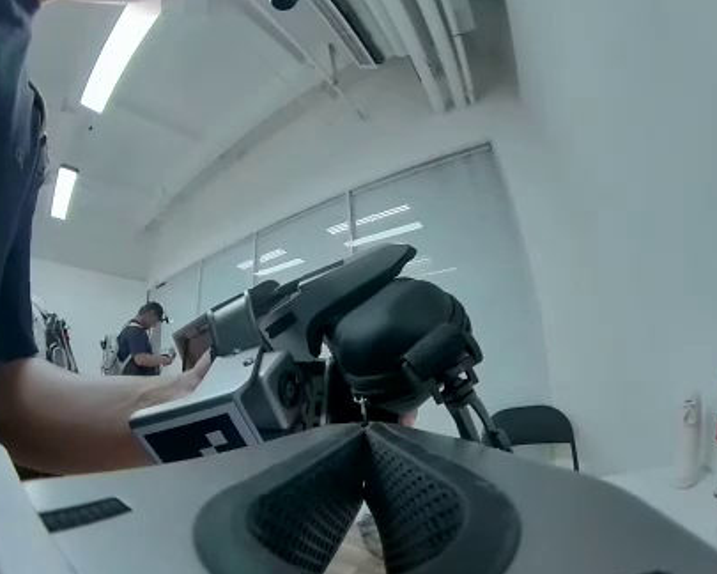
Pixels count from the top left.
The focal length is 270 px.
Q: Depth estimate for the point at (153, 199), please. No need to be exact.
A: ~3.3m
Q: Is the point at (485, 271) in front of the point at (312, 201), as seen from the camera? Reply YES or NO.
A: YES
Q: Now find how far the point at (485, 271) is from the point at (255, 183). No need to be exact.
A: ~2.5m
Q: How far does the point at (551, 190) lie from the point of view of this shot? No need to be exact.
A: ~1.3m
Q: Please identify which of the point at (123, 286) and the point at (255, 183) is nearest the camera.
A: The point at (255, 183)
Q: Work out how far the point at (123, 286) is from the point at (153, 199). No need to be exact.
A: ~1.6m
Q: Find the distance between the point at (586, 183) and the camera. No need to be exact.
A: ~0.9m
Q: Tell me how far it is between the point at (586, 183) and the point at (551, 190). No need to be exact.
A: ~0.5m
